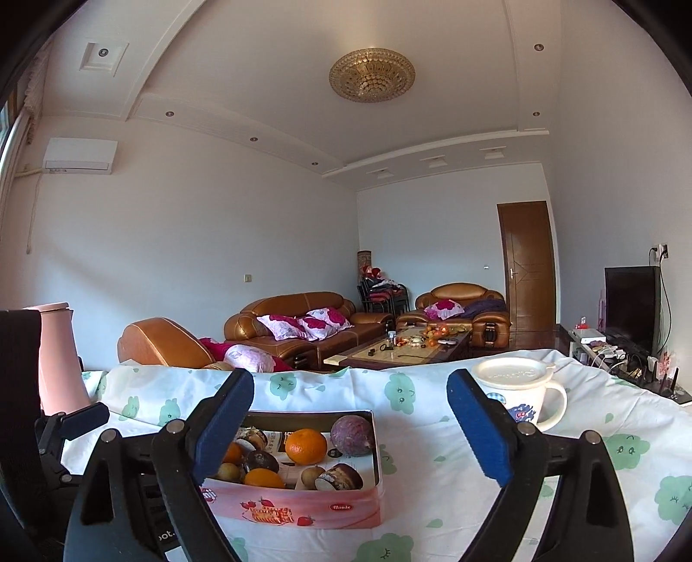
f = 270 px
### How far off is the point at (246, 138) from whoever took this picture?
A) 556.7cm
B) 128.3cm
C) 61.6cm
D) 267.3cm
D) 267.3cm

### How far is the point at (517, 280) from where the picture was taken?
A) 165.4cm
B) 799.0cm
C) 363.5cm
C) 363.5cm

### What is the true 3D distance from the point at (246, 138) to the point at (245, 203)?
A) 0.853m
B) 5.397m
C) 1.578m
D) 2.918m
A) 0.853m

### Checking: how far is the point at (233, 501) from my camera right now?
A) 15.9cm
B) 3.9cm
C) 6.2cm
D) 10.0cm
A) 15.9cm

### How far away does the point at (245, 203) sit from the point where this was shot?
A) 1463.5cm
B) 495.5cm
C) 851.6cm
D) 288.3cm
D) 288.3cm

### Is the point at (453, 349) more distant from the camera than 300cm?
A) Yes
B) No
B) No

